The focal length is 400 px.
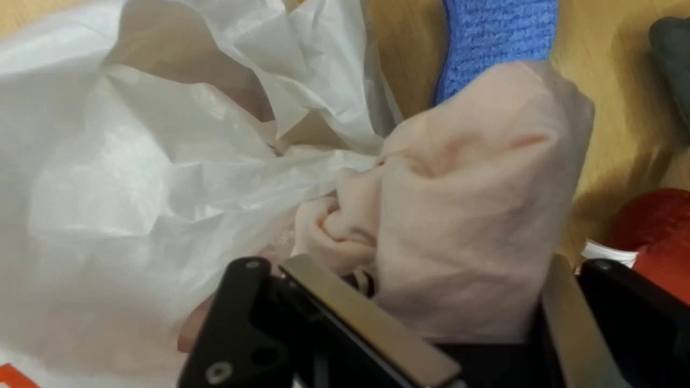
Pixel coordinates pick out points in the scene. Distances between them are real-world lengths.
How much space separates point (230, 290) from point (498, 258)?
7.0cm

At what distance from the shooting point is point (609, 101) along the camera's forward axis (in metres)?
0.261

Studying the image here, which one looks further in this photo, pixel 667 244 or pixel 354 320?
pixel 667 244

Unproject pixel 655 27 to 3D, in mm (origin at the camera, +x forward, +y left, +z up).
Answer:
(234, -182, 99)

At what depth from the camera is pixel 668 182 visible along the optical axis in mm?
267

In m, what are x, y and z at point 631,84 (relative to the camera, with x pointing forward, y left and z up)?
(0.259, -0.187, 0.073)

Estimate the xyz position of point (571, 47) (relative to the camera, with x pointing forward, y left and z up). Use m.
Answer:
(0.257, -0.146, 0.097)

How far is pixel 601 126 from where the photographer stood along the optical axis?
0.264m

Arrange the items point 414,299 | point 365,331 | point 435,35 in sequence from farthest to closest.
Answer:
point 435,35
point 414,299
point 365,331

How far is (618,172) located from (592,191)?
0.021 metres

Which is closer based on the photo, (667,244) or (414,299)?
(414,299)

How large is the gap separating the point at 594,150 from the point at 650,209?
52 millimetres

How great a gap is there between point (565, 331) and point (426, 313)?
33 mm

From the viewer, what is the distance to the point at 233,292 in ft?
0.342

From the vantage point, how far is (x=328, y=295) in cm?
9.8

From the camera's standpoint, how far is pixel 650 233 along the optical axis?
0.225m

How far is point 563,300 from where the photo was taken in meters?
0.098

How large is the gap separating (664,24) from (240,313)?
281mm

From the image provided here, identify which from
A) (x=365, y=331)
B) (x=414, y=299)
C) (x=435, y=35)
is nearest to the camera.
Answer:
(x=365, y=331)

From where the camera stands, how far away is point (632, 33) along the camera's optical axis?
0.837 ft

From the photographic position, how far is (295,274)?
0.356 ft

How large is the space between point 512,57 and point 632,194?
12.9 cm

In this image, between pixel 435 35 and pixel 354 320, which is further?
pixel 435 35
